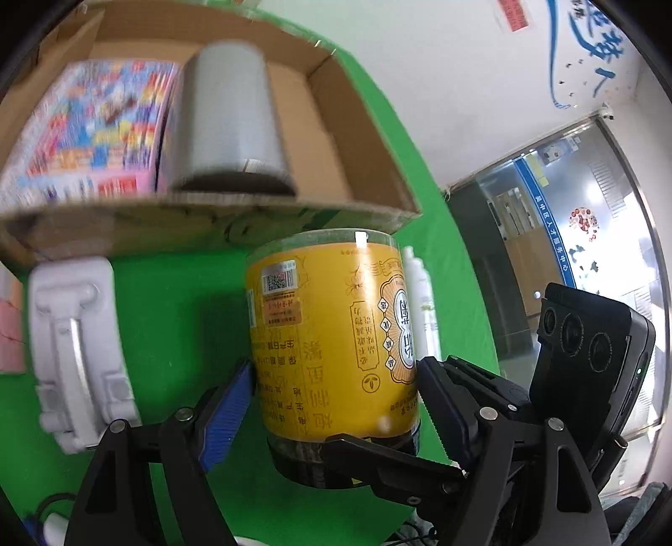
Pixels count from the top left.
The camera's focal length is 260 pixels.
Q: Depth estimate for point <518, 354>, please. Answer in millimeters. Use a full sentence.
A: The estimated depth of point <518, 354> from the camera is 2117 millimeters.
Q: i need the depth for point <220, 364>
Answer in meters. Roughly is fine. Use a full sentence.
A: Point <220, 364> sits 0.16 meters from the camera.
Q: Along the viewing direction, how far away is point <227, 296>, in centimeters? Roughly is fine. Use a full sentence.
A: Along the camera's viewing axis, point <227, 296> is 18 centimeters out.
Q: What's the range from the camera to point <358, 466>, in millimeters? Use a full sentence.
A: Point <358, 466> lies at roughly 85 millimeters from the camera.
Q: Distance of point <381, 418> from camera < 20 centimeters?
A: yep
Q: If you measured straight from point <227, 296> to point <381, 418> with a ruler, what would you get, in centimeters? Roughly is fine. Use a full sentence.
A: distance from point <227, 296> to point <381, 418> is roughly 14 centimeters
